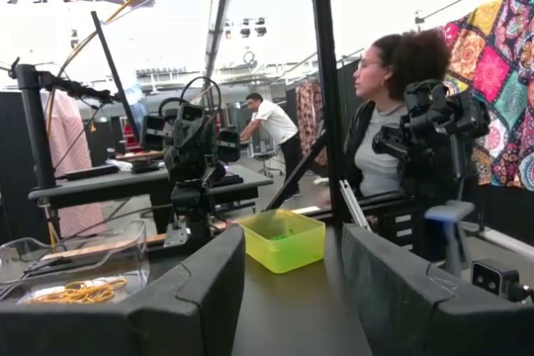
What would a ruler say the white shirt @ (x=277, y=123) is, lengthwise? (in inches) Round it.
24in

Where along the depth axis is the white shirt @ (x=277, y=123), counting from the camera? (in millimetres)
4552mm

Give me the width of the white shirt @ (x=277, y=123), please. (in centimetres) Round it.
36cm

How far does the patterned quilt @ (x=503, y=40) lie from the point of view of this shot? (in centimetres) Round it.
210cm

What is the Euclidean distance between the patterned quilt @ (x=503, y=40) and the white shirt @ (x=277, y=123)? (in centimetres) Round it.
283cm

